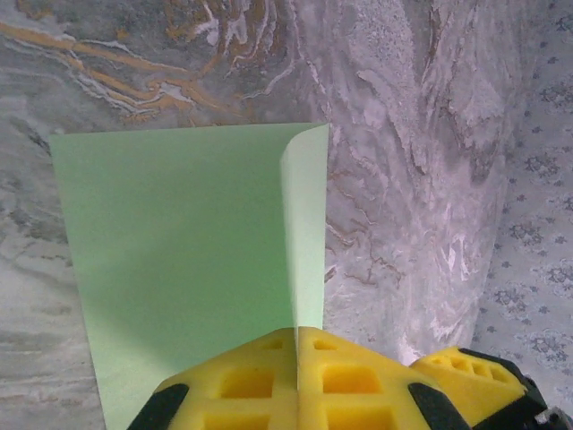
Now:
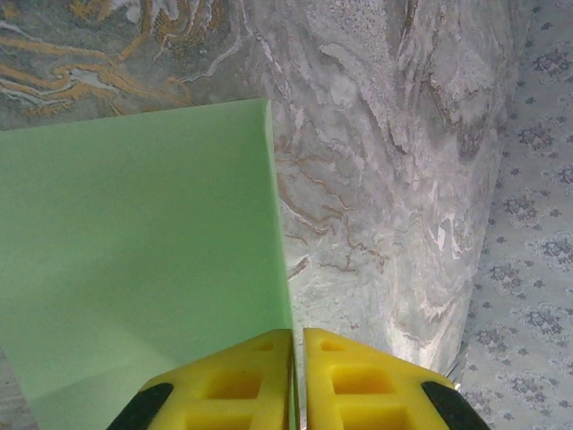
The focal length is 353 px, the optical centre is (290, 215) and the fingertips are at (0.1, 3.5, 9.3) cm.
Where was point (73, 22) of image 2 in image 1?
[167, 43]
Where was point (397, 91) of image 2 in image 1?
[420, 115]
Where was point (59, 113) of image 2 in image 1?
[148, 120]
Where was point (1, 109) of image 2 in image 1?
[105, 116]
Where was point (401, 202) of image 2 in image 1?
[418, 221]
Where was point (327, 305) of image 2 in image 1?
[349, 315]
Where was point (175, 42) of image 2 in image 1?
[243, 63]
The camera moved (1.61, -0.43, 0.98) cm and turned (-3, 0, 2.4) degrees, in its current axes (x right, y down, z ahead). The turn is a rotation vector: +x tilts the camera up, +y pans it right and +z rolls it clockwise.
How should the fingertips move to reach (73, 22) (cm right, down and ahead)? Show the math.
Same point in image 1: (167, 43)
Lens distortion: small
Corrected for the turn = (167, 43) rotated by (3, 0, -2.4) degrees = (156, 25)
Shift in x = 156 − 73 = 83 px
Pixels from centre = 156 − 290 = -134 px
Depth = (focal length × move right − pixels from centre × move ahead) / shift = (353 × 1.61 − (-134) × 0.98) / 83 = (568.33 − (-131.32)) / 83 = 699.65 / 83 = 8.4 cm
Right of the camera ≈ -5.3 cm
Down from the camera ≈ -4.7 cm
From the fingertips = (right, down, depth) − fingertips = (-5.3, -4.7, 8.4) − (0.1, 3.5, 9.3) = (-5.4, -8.2, -0.9) cm
Would the fingertips close on that exact spot? no
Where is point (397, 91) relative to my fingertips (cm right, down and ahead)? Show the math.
Same point in image 1: (420, 115)
Lens distortion: small
Corrected for the turn = (420, 115) rotated by (3, 0, -2.4) degrees = (417, 89)
Shift in x = 417 − 397 = 20 px
Pixels from centre = 417 − 290 = 127 px
Depth = (focal length × move right − pixels from centre × move ahead) / shift = (353 × 1.61 − 127 × 0.98) / 20 = (568.33 − 124.46) / 20 = 443.87 / 20 = 22.2 cm
Right of the camera = (x − centre x) × depth / focal length = (397 − 290) × 22.2 / 353 = 6.7 cm
Down from the camera = (y − centre y) × depth / focal length = (91 − 215) × 22.2 / 353 = -7.8 cm
From the fingertips = (right, down, depth) − fingertips = (6.7, -7.8, 22.2) − (0.1, 3.5, 9.3) = (6.6, -11.3, 12.9) cm
Would the fingertips close on that exact spot? no
